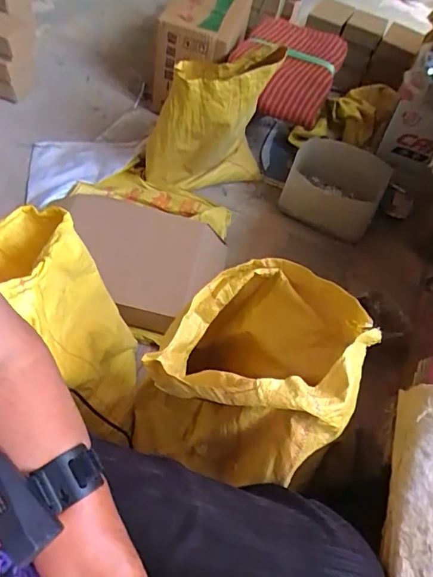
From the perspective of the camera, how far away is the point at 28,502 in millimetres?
314

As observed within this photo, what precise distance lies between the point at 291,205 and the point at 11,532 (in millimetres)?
1054

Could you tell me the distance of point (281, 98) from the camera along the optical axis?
123.2 cm

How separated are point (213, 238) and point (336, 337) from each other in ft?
2.010

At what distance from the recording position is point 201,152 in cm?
113.9

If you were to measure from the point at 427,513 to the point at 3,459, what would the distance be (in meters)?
0.344

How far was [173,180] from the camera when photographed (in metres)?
1.246

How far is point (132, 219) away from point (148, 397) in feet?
1.724

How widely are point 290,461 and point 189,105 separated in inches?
33.60

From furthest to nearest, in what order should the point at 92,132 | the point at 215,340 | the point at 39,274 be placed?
the point at 92,132 → the point at 215,340 → the point at 39,274

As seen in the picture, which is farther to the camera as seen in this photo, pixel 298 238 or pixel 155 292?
pixel 298 238

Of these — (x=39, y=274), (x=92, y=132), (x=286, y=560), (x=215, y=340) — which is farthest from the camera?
(x=92, y=132)

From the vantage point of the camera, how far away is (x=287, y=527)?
36.7cm

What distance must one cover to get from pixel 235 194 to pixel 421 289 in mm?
552

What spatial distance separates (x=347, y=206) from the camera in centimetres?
109.8

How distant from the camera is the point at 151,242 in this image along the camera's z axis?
116.4 centimetres

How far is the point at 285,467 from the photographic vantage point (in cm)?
44.3

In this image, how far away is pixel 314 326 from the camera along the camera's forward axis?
21.88 inches

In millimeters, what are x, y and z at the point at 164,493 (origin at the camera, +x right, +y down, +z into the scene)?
(-44, 174, 394)

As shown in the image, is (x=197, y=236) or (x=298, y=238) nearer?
(x=197, y=236)

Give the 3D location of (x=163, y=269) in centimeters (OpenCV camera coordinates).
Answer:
(-13.0, -4.6, 114.2)

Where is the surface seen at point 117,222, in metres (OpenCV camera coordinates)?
(-0.247, -0.166, 1.157)

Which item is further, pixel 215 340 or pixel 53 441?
pixel 215 340
